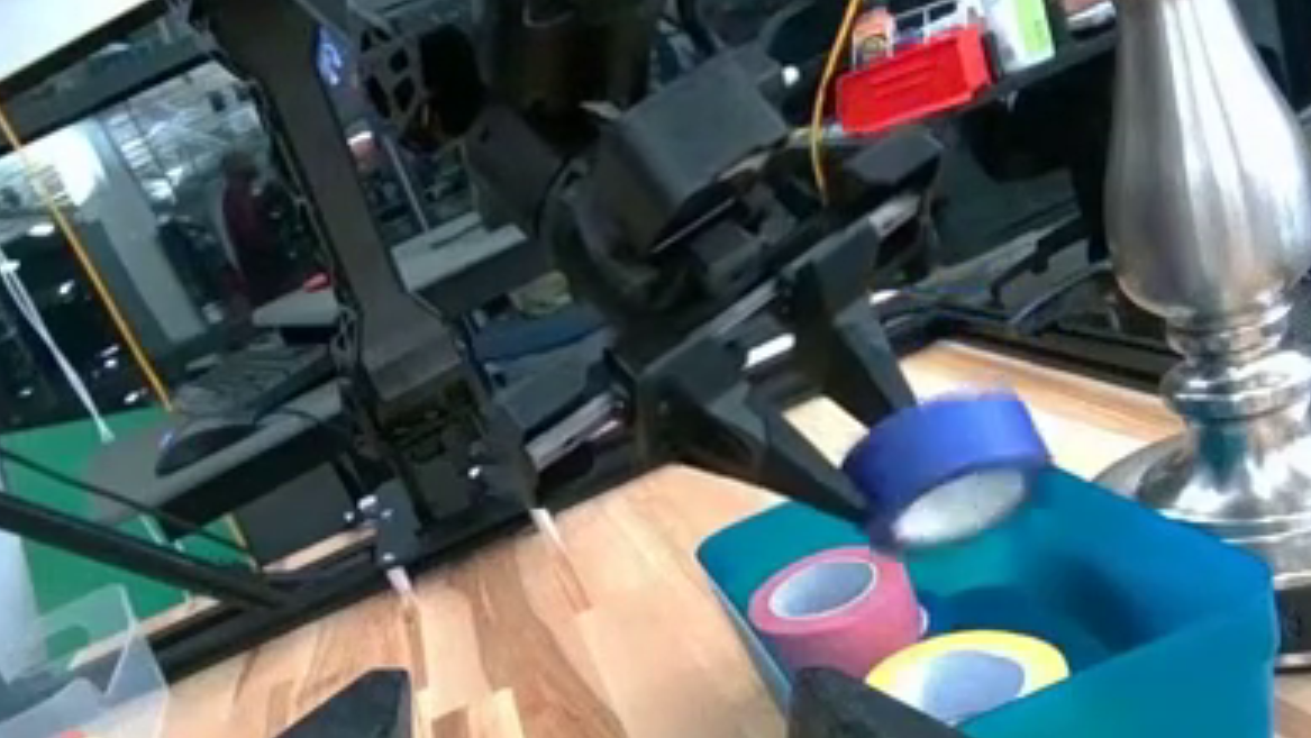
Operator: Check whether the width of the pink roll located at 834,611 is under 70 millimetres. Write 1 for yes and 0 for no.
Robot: 1
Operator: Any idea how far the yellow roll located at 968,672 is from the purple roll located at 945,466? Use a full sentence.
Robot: The yellow roll located at 968,672 and the purple roll located at 945,466 sit about 63 millimetres from each other.
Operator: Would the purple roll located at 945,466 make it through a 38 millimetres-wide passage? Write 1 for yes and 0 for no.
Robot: 0
